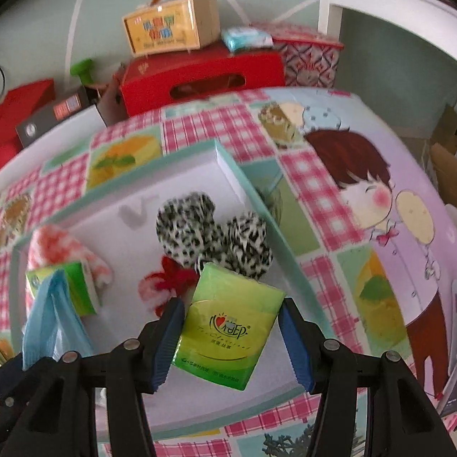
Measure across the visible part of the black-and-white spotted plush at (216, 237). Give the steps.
True size ~ 9.0 cm
Opposite edges: (157, 216), (273, 259)
Size in the image = sqrt((273 - 157)**2 + (259 - 216)**2) = 124 px
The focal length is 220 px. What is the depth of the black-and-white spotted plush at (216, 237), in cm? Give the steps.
Distance = focal length * true size / size in the image = 220 * 9.0 / 124 = 16.0 cm
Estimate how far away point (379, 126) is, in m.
0.24
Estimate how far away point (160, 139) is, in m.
0.26
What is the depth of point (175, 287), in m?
0.15
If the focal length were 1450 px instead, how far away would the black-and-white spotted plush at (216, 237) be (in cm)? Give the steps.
Distance = focal length * true size / size in the image = 1450 * 9.0 / 124 = 105.2 cm
